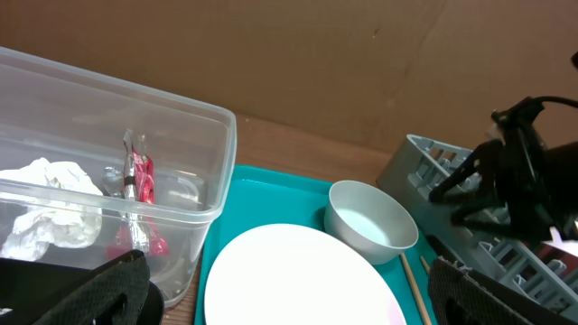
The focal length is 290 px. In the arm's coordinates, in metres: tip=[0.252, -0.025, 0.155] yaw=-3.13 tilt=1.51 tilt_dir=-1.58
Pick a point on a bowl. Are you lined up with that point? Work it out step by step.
Bowl: pixel (368, 220)
Spot straight below the gripper: below the image
Error right in the image ≈ 0.170 m
Error up in the image ≈ 0.252 m
Image right, in the arm's axes = (cos(yaw), sin(yaw)) = (cos(-3.13), sin(-3.13)) = (-1.000, -0.012)
Image up, in the arm's axes = (-sin(yaw), cos(yaw)) = (0.012, -1.000)
Move = error right × image right + error up × image up = 0.170 × (-1.000, -0.012) + 0.252 × (0.012, -1.000) = (-0.167, -0.254) m
Target = tip + move = (0.252, -0.025) + (-0.167, -0.254) = (0.085, -0.279) m
Length of the move = √((-0.167)² + (-0.254)²) = 0.304 m
Lined up (within 0.02 m)? 0.304 ≥ 0.02, so no
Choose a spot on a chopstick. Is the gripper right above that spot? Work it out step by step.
Chopstick: pixel (422, 310)
Spot straight below the gripper: below the image
Error right in the image ≈ 0.209 m
Error up in the image ≈ 0.129 m
Image right, in the arm's axes = (cos(yaw), sin(yaw)) = (cos(-3.13), sin(-3.13)) = (-1.000, -0.012)
Image up, in the arm's axes = (-sin(yaw), cos(yaw)) = (0.012, -1.000)
Move = error right × image right + error up × image up = 0.209 × (-1.000, -0.012) + 0.129 × (0.012, -1.000) = (-0.207, -0.132) m
Target = tip + move = (0.252, -0.025) + (-0.207, -0.132) = (0.045, -0.157) m
Length of the move = √((-0.207)² + (-0.132)²) = 0.246 m
Lined up (within 0.02 m)? 0.246 ≥ 0.02, so no
